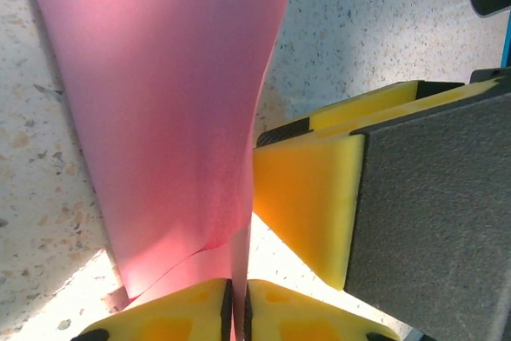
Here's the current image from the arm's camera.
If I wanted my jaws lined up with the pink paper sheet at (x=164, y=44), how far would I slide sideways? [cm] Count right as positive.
-2.3
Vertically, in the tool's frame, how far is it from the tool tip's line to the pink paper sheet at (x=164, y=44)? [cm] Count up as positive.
+6.0
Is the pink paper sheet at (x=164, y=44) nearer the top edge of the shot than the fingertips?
yes
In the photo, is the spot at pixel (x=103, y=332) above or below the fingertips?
below
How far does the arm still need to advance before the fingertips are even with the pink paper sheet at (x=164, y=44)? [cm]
4.1
